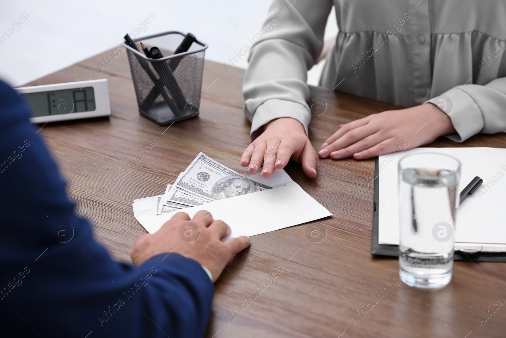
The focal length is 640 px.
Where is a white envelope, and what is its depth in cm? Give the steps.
Location: (253, 209)
Edge pixels: (138, 220), (326, 209)
Apparent size = √((326 - 138)² + (220 - 209)²) = 188 px
True size ≈ 20.4 cm
Distance = focal length · true size / apparent size = 640 · 20.4 / 188 = 69.4 cm
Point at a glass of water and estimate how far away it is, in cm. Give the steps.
Location: (427, 218)
Edge pixels: (425, 287), (430, 153)
Apparent size = √((430 - 425)² + (287 - 153)²) = 134 px
True size ≈ 12.2 cm
Distance = focal length · true size / apparent size = 640 · 12.2 / 134 = 58.3 cm
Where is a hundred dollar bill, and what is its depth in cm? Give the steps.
Location: (215, 181)
Edge pixels: (179, 175), (270, 188)
Apparent size = √((270 - 179)² + (188 - 175)²) = 92 px
True size ≈ 10.7 cm
Distance = focal length · true size / apparent size = 640 · 10.7 / 92 = 74.4 cm
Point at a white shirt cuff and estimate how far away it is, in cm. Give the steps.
Location: (201, 265)
Edge pixels: (177, 252), (212, 276)
Apparent size = √((212 - 177)² + (276 - 252)²) = 42 px
True size ≈ 3.9 cm
Distance = focal length · true size / apparent size = 640 · 3.9 / 42 = 59.4 cm
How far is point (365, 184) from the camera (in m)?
0.736
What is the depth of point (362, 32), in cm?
95.2
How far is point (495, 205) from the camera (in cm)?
67.6
